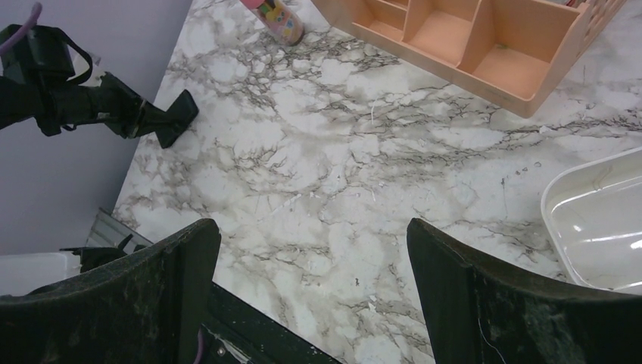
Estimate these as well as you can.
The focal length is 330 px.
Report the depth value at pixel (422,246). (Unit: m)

0.126 m

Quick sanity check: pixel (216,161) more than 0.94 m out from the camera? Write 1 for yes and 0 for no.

0

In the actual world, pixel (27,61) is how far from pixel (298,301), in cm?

46.6 cm

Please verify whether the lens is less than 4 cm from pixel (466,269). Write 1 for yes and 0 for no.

0

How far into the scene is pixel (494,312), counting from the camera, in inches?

2.9 in

